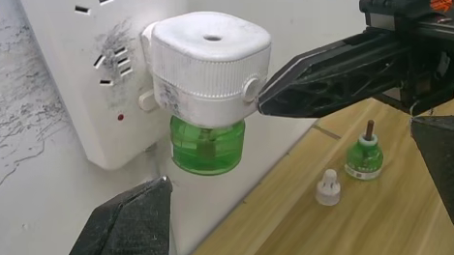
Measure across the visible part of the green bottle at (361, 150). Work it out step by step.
Physical size ≈ 4.3 cm
Opposite edges: (348, 150), (381, 150)
Apparent size = 381 - 348 = 33 px
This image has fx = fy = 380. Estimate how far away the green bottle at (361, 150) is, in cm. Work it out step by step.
Distance from the camera = focal length · physical size / apparent size = 380 · 4.3 / 33 = 49.5 cm
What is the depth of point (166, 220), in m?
0.097
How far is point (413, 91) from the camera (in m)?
0.183
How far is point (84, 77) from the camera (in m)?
0.196
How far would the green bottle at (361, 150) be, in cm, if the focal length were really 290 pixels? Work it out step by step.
Distance from the camera = focal length · physical size / apparent size = 290 · 4.3 / 33 = 37.8 cm
